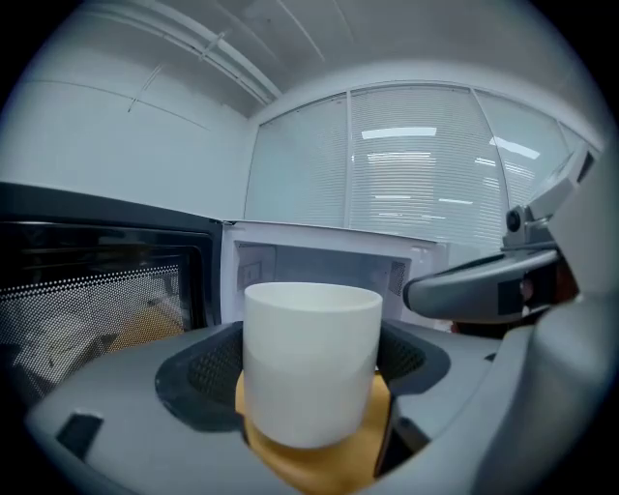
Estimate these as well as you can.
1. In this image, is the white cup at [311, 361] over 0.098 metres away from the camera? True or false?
False.
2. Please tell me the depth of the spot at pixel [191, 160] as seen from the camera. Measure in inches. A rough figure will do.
46 inches.
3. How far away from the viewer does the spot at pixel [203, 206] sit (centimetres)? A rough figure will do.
134 centimetres.
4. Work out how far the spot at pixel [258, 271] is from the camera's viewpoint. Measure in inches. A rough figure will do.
16 inches.
